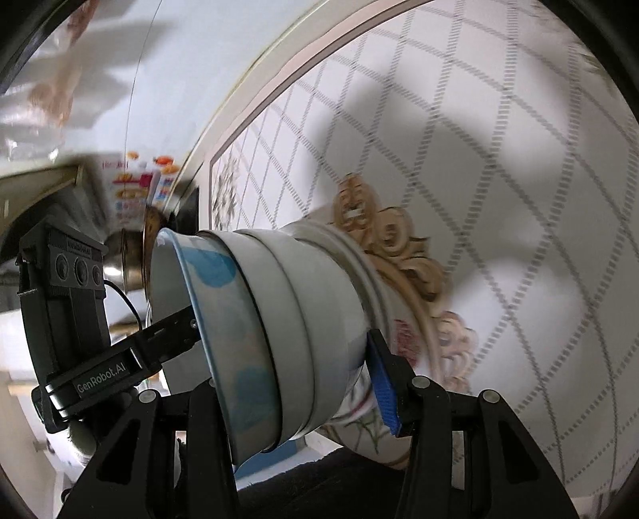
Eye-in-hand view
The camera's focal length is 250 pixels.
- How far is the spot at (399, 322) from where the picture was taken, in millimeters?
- The spot at (399, 322) sits about 196 millimetres away.
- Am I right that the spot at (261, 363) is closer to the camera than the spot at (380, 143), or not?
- Yes
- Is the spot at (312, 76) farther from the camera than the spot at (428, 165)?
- Yes
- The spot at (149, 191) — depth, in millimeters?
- Approximately 706 millimetres.
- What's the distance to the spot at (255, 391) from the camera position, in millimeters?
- Roughly 70 millimetres.
